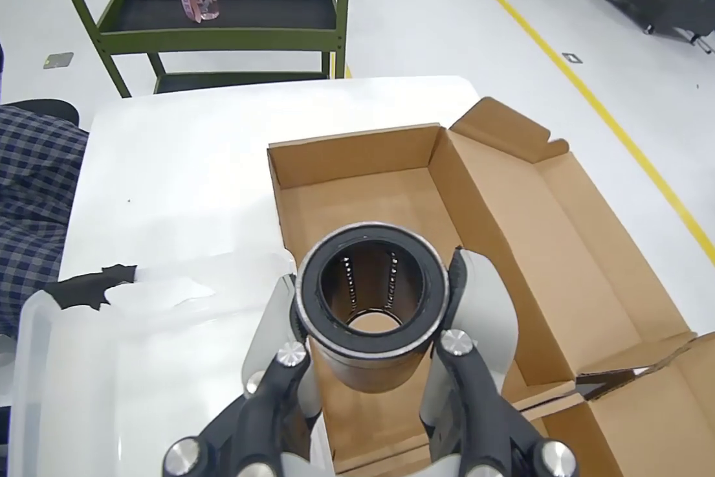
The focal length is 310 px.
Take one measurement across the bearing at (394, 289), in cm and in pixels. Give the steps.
True size ≈ 5.2 cm
Edges: (316, 342), (439, 259)
Size in the image = √((439 - 316)² + (342 - 259)²) = 148 px
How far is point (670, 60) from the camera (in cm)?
200.3
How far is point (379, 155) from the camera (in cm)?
38.3
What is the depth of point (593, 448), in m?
0.243
